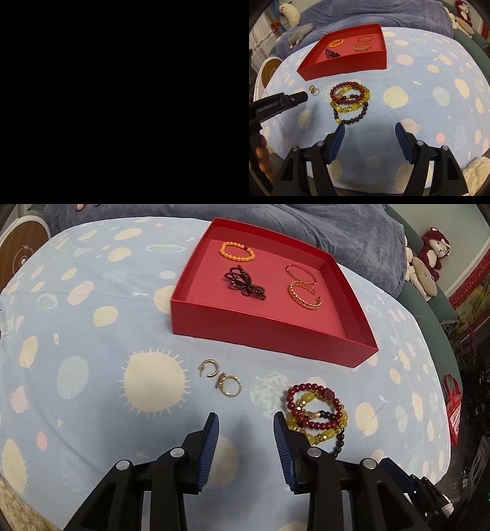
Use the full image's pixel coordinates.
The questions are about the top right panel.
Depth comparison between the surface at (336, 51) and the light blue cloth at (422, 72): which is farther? surface at (336, 51)
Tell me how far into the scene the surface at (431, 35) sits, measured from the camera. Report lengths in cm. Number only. 29.4
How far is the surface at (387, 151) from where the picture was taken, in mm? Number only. 123
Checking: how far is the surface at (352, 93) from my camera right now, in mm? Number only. 184
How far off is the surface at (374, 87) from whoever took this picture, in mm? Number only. 181
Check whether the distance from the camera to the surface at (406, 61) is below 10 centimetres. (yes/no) no
